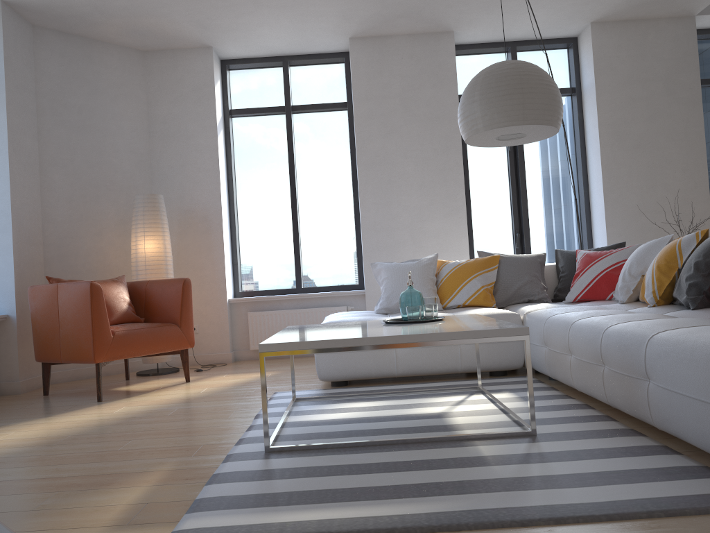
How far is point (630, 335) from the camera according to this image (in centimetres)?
243

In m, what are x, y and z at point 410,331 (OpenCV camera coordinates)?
(0.24, 0.28, 2.62)

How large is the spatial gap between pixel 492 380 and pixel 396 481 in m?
1.94

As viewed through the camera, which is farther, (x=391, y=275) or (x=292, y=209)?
(x=292, y=209)

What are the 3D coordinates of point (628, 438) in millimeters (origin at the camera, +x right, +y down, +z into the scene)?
(1037, 651, 2331)

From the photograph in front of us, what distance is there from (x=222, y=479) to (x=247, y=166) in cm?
454

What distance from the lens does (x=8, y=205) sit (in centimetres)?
465

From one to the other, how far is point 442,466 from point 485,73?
88.4 inches

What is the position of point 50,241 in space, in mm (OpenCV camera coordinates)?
(-2542, -206, 5140)

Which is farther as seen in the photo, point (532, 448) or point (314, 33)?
point (314, 33)

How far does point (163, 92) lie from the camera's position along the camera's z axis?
19.1 ft

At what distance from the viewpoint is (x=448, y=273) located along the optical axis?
15.3ft

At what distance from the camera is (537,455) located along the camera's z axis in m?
2.19

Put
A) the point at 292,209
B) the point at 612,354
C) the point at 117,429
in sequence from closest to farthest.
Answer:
the point at 612,354
the point at 117,429
the point at 292,209

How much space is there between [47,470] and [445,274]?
302 cm

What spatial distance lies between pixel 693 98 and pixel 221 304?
487 centimetres

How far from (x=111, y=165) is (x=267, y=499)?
4.43m

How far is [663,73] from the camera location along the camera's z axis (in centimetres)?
583

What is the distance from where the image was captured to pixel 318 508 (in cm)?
180

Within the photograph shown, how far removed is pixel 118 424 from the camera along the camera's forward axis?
128 inches

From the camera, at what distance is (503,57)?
20.7 feet

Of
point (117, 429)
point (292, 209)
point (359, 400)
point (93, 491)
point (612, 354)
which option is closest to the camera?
point (93, 491)

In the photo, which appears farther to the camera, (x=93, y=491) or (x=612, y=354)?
(x=612, y=354)
